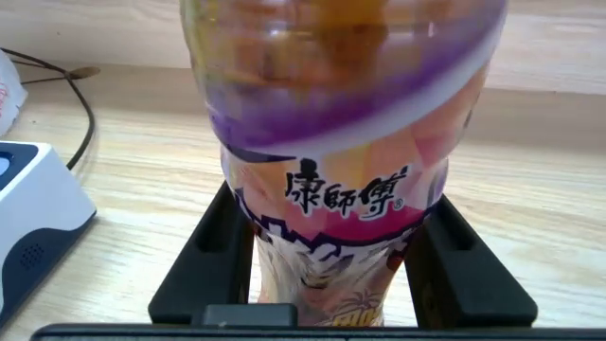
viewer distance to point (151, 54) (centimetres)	46.4
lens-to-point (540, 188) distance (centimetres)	25.8
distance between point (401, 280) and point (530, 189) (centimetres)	15.1
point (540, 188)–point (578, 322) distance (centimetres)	11.5
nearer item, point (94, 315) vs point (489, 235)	point (94, 315)
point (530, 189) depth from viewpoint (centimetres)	25.6
